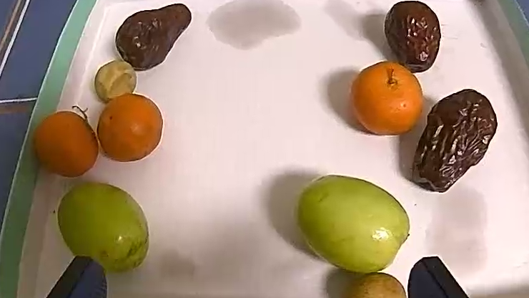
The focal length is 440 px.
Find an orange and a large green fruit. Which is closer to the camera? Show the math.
Orange: at (384, 93), depth ≈ 21.2 cm
Large green fruit: at (353, 222), depth ≈ 17.5 cm
Depths: 17.5 < 21.2
Answer: large green fruit
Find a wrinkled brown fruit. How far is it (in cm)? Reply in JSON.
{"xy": [456, 138], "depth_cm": 19.9}
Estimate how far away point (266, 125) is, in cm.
24.2
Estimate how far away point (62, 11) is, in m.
0.309
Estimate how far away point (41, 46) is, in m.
0.292
